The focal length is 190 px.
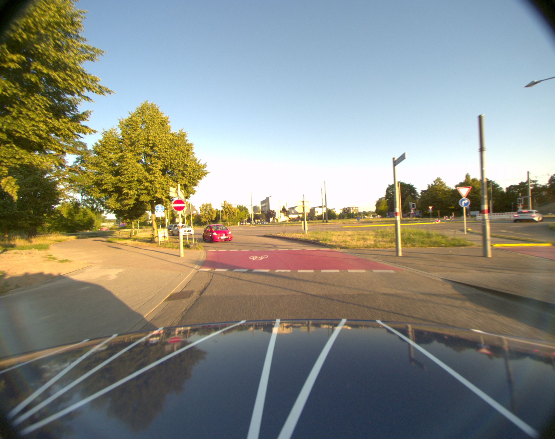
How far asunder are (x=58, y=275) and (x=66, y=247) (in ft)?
44.4

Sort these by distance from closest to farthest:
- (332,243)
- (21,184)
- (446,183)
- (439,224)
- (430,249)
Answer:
(430,249), (332,243), (21,184), (439,224), (446,183)

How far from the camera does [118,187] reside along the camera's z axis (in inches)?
519

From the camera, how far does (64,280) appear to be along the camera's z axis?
6370mm

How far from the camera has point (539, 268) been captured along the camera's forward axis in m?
5.31

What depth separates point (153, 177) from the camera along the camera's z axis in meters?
13.8

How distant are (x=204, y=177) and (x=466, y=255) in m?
18.2

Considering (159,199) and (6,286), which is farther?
(159,199)

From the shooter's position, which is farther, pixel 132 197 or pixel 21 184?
pixel 21 184

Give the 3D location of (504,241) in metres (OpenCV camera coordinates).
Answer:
(11.89, 1.04, 10.27)

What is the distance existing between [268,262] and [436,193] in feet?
254

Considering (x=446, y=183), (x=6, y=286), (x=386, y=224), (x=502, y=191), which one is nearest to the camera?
(x=6, y=286)

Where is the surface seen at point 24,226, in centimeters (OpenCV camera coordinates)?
(-2303, 48, 1766)

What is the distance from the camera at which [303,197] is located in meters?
16.3

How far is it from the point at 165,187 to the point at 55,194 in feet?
46.6

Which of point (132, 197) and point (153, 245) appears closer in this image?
point (132, 197)

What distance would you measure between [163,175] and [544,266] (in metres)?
21.1

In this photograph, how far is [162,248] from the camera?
14.3 metres

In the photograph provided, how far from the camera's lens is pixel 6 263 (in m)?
9.51

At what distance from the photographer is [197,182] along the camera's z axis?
17321mm

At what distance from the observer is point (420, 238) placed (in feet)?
34.9

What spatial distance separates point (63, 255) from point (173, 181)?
8749mm

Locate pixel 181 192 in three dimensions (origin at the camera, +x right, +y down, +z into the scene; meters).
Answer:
(-8.35, -2.46, 16.67)
